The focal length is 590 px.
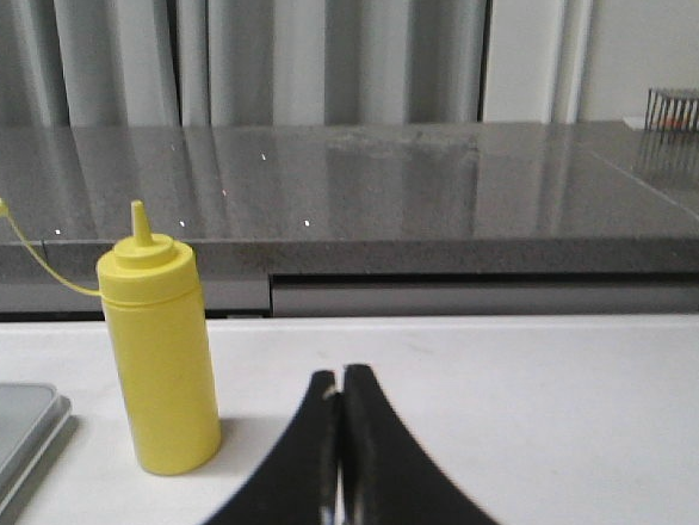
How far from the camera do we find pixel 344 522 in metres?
0.095

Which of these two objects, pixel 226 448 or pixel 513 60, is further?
pixel 513 60

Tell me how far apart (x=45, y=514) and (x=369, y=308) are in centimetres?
35.6

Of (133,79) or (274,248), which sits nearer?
(274,248)

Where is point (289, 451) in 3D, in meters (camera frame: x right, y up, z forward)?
(-0.008, -0.026, 0.083)

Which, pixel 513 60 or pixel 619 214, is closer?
pixel 619 214

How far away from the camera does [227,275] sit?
0.631m

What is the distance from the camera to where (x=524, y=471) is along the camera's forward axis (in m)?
0.434

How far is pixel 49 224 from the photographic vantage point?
0.644 meters

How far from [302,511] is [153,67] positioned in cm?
118.2

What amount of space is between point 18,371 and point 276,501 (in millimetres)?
578

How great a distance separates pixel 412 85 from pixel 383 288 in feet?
2.116

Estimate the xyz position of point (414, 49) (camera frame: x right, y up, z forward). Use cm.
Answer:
(12.4, 40.8, 112.4)

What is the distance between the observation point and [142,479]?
0.429 m

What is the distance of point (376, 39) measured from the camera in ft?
3.773

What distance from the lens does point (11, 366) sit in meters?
0.563

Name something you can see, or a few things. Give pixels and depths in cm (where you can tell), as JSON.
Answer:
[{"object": "bottle", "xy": [158, 359], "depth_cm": 38.3}, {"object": "small wire rack", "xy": [684, 107]}]

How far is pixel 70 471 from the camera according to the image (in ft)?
1.431
